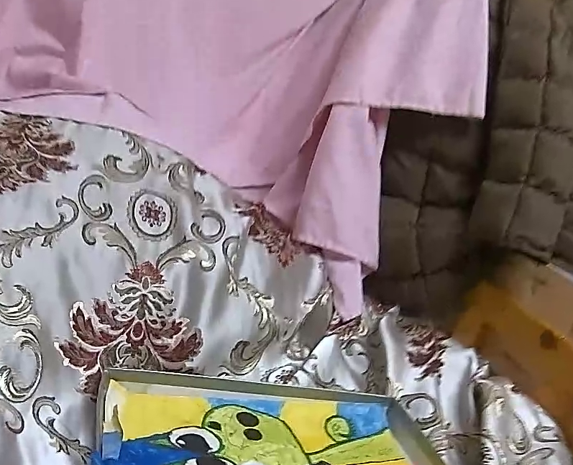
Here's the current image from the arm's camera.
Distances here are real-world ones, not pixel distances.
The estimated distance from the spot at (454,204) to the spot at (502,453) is 43.1 centimeters.
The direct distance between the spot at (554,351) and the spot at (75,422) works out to 61.0 centimeters.
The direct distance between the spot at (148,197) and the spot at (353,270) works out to 33.1 centimeters.
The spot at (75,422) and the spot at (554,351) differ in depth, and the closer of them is the spot at (75,422).
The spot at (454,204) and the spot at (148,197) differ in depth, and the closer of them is the spot at (148,197).
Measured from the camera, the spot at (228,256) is 66.3 centimeters away.
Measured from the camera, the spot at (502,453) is 53.2 centimeters away.
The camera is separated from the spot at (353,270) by 82.3 centimeters.
